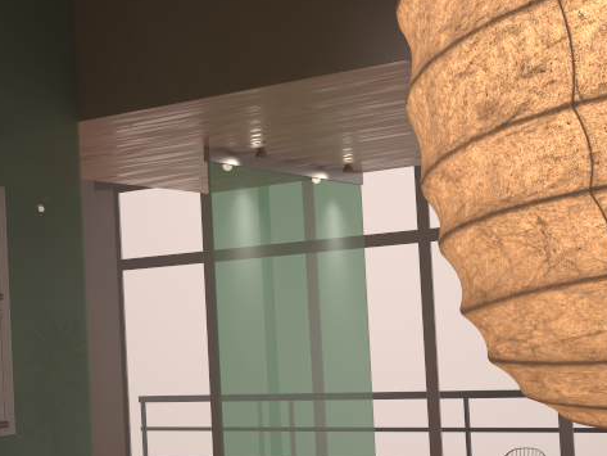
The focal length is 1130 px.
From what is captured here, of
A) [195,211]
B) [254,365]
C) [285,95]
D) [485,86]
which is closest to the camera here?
[485,86]

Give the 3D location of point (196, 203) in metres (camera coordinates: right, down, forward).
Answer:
(-0.90, -0.20, 9.64)

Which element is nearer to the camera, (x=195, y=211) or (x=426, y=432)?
(x=426, y=432)

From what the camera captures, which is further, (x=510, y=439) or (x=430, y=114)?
(x=510, y=439)

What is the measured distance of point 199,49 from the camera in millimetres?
4006

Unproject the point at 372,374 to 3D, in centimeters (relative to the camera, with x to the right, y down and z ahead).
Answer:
(53, 112, 862)

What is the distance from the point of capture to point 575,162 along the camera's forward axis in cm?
34

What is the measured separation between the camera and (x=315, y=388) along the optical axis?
5.55 meters

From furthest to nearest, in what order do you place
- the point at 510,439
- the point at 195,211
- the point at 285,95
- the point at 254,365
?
the point at 195,211, the point at 510,439, the point at 254,365, the point at 285,95

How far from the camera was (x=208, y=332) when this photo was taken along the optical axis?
9505mm

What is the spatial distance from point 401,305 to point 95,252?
316 cm

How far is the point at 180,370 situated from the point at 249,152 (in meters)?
4.77

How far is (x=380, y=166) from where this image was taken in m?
5.90

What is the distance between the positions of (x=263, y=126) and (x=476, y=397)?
13.6 ft

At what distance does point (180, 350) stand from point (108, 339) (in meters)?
0.84

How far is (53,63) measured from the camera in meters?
4.24

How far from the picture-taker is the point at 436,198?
1.45 ft

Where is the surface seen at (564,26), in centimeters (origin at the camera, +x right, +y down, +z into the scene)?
(8, -6, 33)

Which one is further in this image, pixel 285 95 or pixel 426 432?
pixel 426 432

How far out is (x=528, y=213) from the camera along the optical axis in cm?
36

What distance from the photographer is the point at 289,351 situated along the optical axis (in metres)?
5.40

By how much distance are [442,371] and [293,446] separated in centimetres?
313

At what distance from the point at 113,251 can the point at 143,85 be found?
20.2 ft
